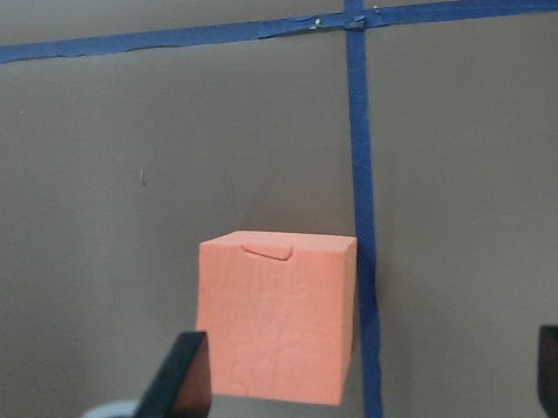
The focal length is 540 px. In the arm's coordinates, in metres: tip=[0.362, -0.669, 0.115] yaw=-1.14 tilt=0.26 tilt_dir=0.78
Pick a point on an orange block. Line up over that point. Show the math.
Orange block: pixel (276, 289)
Spot straight below the gripper: (375, 288)
Error right in the picture ≈ -0.037 m
Error up in the picture ≈ 0.007 m
Picture right, in the arm's axes = (cos(yaw), sin(yaw)) = (cos(-1.14), sin(-1.14)) = (0.418, -0.909)
Picture up, in the arm's axes = (-sin(yaw), cos(yaw)) = (0.909, 0.418)
Move = error right × picture right + error up × picture up = -0.037 × (0.418, -0.909) + 0.007 × (0.909, 0.418) = (-0.009, 0.037) m
Goal = tip + move = (0.362, -0.669) + (-0.009, 0.037) = (0.353, -0.632) m
Distance to move = √((-0.009)² + 0.037²) = 0.038 m
Already lined up (within 0.02 m)? 0.038 ≥ 0.02, so no
